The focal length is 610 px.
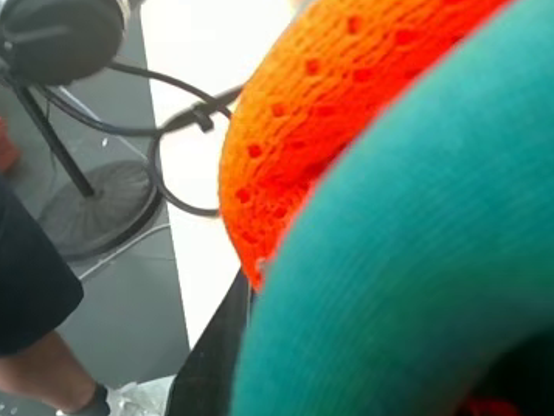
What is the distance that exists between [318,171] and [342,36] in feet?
0.041

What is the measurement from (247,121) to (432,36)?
0.062 ft

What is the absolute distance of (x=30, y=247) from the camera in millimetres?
708

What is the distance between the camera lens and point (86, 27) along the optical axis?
1.008 feet

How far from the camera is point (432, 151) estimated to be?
0.047m

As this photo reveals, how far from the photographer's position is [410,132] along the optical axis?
0.156 ft

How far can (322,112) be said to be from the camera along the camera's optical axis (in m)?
0.057

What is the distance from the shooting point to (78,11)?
0.300m

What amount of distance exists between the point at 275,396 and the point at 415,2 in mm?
36

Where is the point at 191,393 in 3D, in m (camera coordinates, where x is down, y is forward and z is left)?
(0.020, 0.066, 0.009)

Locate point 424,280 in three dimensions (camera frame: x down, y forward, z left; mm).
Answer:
(6, 48, -12)

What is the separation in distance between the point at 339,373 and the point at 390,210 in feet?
0.046

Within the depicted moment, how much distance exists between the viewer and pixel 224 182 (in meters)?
0.067

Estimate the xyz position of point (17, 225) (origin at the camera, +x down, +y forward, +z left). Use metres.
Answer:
(0.020, 0.692, 0.293)

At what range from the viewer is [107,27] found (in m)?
0.311

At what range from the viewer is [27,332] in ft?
2.418

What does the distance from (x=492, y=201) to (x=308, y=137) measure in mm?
19
